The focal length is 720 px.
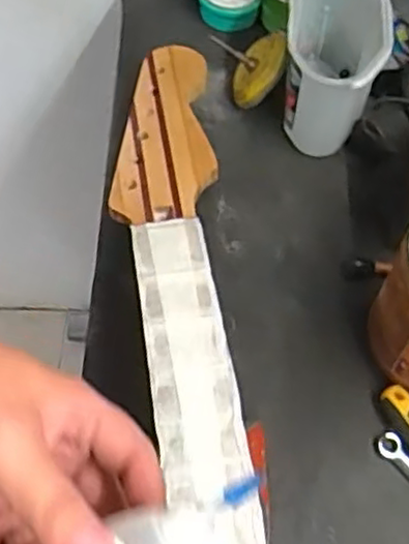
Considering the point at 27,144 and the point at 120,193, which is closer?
the point at 120,193

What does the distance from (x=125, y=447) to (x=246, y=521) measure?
0.448 ft

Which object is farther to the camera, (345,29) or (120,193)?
(345,29)

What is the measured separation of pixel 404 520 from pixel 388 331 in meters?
0.13

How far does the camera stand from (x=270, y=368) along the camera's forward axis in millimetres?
543

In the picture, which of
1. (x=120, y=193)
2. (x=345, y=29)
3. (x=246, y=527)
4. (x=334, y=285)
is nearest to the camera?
(x=246, y=527)

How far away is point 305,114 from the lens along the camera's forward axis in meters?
0.59

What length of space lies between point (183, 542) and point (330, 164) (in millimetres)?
420

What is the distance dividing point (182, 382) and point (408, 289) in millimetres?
150

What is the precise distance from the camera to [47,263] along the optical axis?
1.04m

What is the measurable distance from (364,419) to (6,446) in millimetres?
319

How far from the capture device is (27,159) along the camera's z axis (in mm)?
952

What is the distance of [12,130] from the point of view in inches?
36.36

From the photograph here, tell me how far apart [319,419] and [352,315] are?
86 millimetres

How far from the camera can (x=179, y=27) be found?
2.450ft

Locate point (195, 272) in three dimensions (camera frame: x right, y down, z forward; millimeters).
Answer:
(-6, 0, 472)

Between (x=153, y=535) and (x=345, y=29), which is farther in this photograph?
(x=345, y=29)

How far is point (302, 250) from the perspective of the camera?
0.59 metres

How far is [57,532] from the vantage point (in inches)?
10.21

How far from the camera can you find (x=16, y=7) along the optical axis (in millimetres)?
788

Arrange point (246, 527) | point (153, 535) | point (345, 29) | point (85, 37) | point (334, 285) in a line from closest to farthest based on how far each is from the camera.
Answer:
point (153, 535), point (246, 527), point (334, 285), point (345, 29), point (85, 37)

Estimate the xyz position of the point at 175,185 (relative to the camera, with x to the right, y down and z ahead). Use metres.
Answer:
(-0.020, -0.062, 0.511)

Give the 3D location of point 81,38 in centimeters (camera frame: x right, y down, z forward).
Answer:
(-13.7, -26.1, 80.0)
